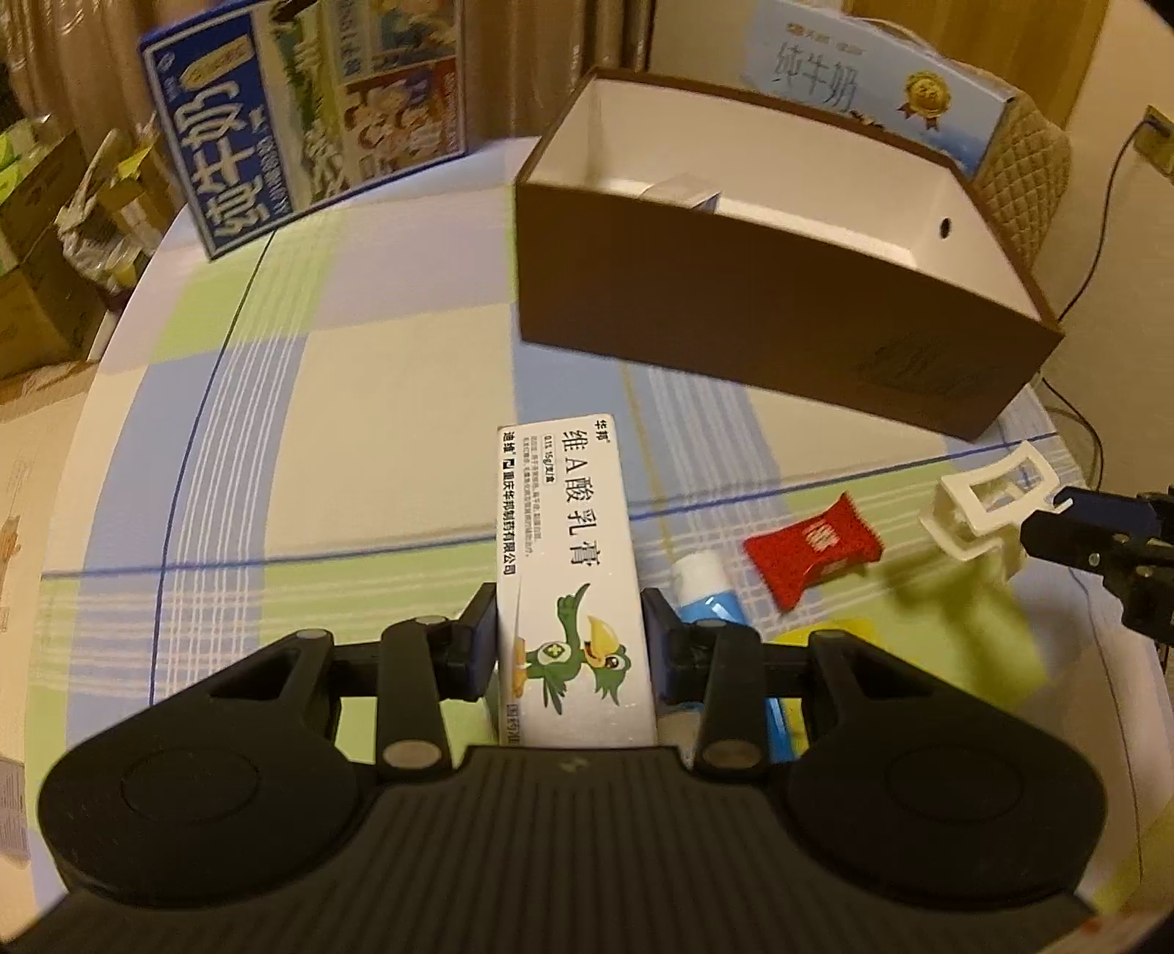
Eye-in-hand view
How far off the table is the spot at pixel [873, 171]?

Measured up from the table, the spot at pixel [873, 171] is at 80 mm.

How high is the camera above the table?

The camera is 256 mm above the table.

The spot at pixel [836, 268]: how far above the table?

The spot at pixel [836, 268] is 108 mm above the table.

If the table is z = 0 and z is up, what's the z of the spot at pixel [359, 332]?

Relative to the table, the height of the spot at pixel [359, 332] is 0 mm.

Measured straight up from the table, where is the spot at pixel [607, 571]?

Relative to the table, the height of the spot at pixel [607, 571] is 122 mm.

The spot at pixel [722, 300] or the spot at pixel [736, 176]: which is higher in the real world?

The one that's higher is the spot at pixel [722, 300].

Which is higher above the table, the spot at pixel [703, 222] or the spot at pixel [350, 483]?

The one that's higher is the spot at pixel [703, 222].

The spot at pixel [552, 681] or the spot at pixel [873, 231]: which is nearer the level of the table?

Of the spot at pixel [552, 681] and the spot at pixel [873, 231], the spot at pixel [873, 231] is lower.

